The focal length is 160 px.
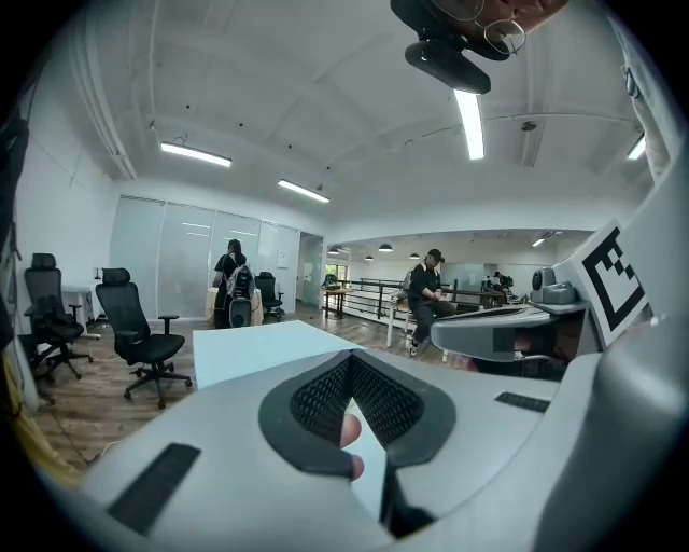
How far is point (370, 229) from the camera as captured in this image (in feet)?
12.319

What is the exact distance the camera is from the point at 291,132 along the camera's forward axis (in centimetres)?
218.3

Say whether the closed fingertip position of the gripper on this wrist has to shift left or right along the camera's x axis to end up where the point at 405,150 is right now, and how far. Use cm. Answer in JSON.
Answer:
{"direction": "right", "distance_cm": 108.4}

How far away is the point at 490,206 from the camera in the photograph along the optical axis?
7.019ft

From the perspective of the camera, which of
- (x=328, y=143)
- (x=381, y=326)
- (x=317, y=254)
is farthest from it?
(x=317, y=254)

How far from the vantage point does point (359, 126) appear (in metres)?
2.090

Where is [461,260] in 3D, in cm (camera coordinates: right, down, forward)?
(429.0, -49.6, 525.9)

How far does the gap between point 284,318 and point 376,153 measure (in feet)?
12.417

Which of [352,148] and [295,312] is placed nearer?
[352,148]

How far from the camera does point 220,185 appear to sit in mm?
2553

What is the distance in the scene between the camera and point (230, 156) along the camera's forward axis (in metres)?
2.394

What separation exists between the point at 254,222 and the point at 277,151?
5.045 feet

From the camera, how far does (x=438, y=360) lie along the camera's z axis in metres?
1.843

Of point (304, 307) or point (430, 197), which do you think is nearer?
point (430, 197)

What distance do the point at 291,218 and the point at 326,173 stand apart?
1380 millimetres

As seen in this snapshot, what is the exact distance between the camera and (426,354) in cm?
204.0

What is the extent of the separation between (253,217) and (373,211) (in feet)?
8.924

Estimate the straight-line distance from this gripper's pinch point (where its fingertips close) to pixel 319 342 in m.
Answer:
0.866

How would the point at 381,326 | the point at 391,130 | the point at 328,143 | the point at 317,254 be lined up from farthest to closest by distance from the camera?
the point at 317,254 > the point at 381,326 > the point at 328,143 > the point at 391,130

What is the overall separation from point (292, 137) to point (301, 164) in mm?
606

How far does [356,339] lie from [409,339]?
93.4 cm

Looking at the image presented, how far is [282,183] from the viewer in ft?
8.494

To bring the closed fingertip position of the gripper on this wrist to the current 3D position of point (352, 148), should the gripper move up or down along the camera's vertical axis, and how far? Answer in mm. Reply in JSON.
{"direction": "up", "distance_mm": 2414}

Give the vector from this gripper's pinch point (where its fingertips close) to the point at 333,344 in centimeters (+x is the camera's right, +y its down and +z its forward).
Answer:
(-7.5, 34.8, 76.9)

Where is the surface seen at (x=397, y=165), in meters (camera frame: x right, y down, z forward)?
(1.079, -2.220, 2.891)

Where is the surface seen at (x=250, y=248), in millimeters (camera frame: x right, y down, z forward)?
(-2020, -540, 3168)

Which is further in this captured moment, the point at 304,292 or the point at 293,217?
the point at 304,292
